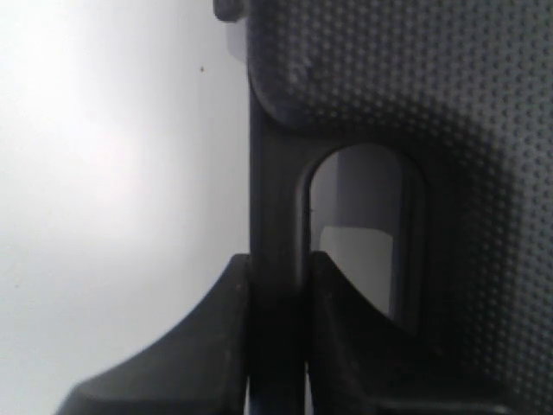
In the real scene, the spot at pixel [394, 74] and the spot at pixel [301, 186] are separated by 30 millimeters, point to point.
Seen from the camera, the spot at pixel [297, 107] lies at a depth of 76 millimeters.
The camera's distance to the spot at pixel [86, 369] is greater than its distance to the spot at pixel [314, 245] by 23 millimeters.
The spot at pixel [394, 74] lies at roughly 73 millimeters from the camera.
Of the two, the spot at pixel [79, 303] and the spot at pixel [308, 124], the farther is the spot at pixel [79, 303].
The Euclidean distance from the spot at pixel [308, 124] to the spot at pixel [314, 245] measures 64 millimeters.
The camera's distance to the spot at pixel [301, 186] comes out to 90 millimeters.
